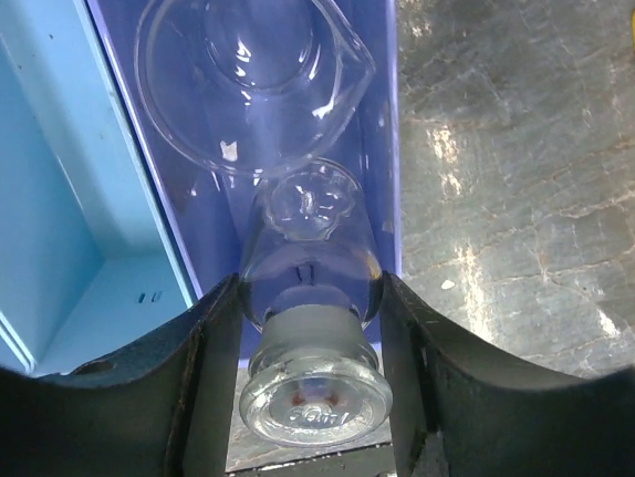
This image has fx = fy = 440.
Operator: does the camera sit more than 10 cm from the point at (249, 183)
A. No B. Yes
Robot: B. Yes
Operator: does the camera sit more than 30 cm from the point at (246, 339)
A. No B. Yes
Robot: A. No
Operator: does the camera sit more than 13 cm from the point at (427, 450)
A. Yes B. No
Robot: B. No
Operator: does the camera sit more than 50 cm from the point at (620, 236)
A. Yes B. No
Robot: B. No
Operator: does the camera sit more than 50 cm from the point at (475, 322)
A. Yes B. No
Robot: B. No
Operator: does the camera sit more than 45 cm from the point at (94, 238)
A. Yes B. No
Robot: B. No
